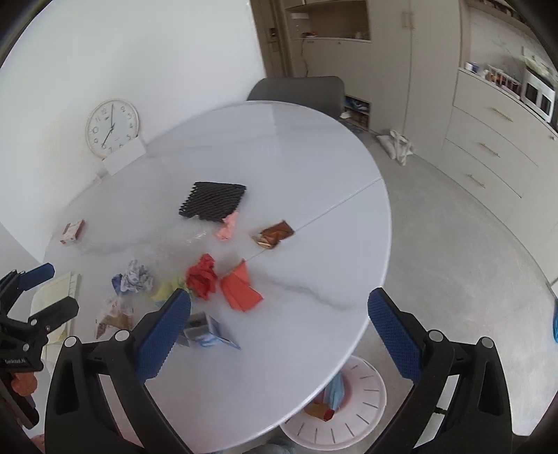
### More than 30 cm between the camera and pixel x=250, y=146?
yes

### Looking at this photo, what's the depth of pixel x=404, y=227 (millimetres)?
1195 mm

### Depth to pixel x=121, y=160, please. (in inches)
26.5 in

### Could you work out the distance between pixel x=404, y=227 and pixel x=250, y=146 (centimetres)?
109.4 cm

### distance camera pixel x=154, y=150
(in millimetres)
714 mm

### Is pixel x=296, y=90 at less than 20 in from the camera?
no

